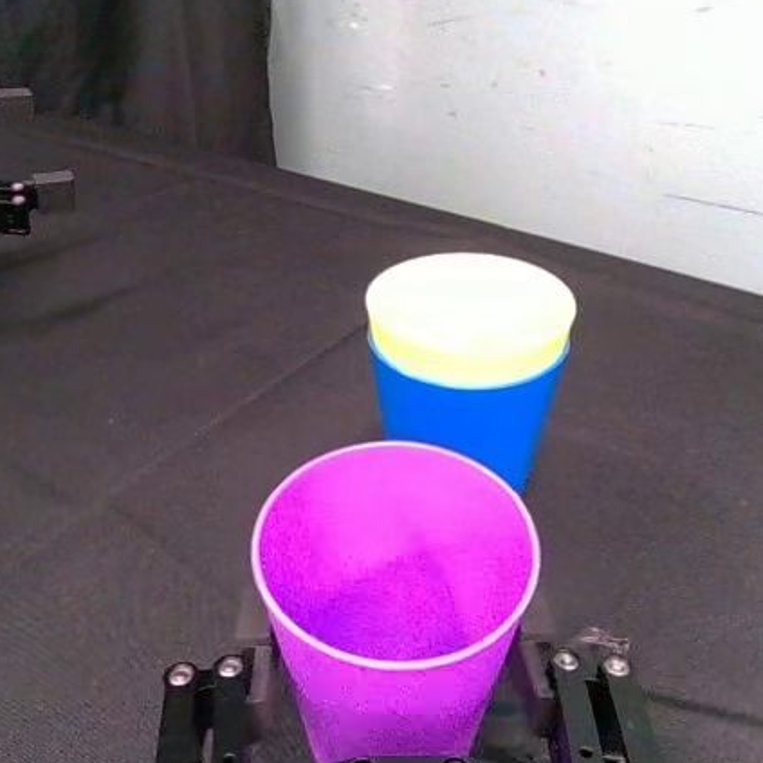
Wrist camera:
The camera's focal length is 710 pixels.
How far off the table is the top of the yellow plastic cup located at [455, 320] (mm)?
Its top is 93 millimeters up.
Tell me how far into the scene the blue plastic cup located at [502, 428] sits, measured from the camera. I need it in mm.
About 210 millimeters from the camera.
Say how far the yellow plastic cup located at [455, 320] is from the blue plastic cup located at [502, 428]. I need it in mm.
Approximately 35 millimeters.
